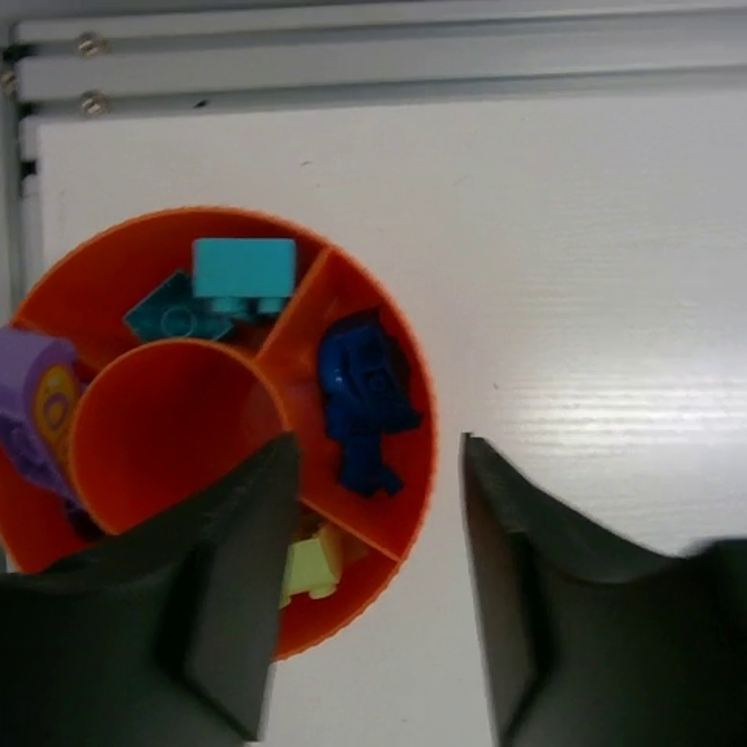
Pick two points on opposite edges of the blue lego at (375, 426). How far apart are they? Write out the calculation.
Real span ≈ 7.1 cm
Opposite edges: (347, 317), (392, 493)
Span in the image = √((392 - 347)² + (493 - 317)²) = 182 px
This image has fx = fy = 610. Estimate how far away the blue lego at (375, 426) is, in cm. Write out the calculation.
Depth = focal length · real span / span in the image = 610 · 7.1 / 182 = 23.8 cm
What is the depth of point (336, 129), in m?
0.289
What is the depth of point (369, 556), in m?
0.206
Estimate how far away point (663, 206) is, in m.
0.290
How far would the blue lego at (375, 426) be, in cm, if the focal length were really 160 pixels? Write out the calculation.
Depth = focal length · real span / span in the image = 160 · 7.1 / 182 = 6.2 cm
